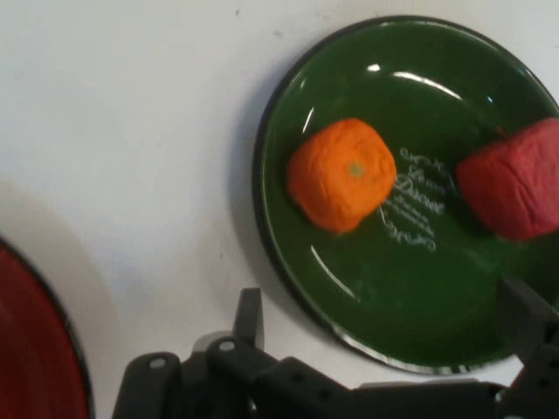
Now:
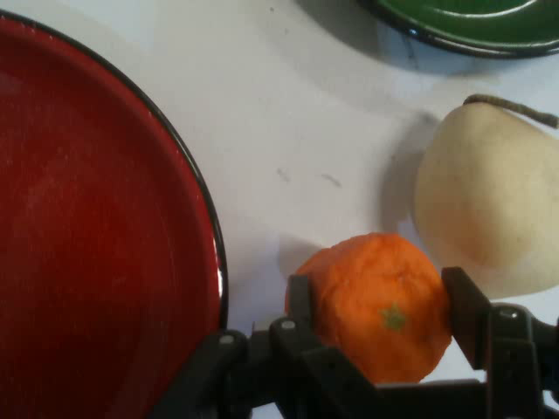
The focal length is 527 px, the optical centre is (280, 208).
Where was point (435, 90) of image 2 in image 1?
[336, 358]
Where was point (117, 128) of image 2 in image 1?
[45, 340]
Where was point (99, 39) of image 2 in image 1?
[66, 245]
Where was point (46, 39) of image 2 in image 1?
[11, 262]
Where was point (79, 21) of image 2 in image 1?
[56, 226]
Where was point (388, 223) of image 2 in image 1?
out of view
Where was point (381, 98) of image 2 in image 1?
[287, 353]
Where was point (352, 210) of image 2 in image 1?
out of view
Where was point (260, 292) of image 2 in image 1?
out of view
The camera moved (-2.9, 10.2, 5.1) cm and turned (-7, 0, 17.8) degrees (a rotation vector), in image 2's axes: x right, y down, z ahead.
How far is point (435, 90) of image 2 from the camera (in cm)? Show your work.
Match in image 1: (336, 358)
Lens distortion: small
Without the rotation = (336, 358) rotated by (7, 0, -17.8) degrees = (367, 268)
Parallax in y = 268 - 90 = 178 px
Pixels from centre = 268 - 208 = 60 px
Depth = (focal length * move down - pixels from centre * move ahead) / parallax = (527 * 10.2 - 60 * 5.1) / 178 = (5375.4 - 306) / 178 = 5069.4 / 178 = 28.5 cm
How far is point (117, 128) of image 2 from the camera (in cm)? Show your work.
Match in image 1: (45, 340)
Lens distortion: small
Without the rotation = (45, 340) rotated by (7, 0, -17.8) degrees = (92, 337)
Parallax in y = 337 - 128 = 209 px
Pixels from centre = 337 - 208 = 129 px
Depth = (focal length * move down - pixels from centre * move ahead) / parallax = (527 * 10.2 - 129 * 5.1) / 209 = (5375.4 - 657.9) / 209 = 4717.5 / 209 = 22.6 cm
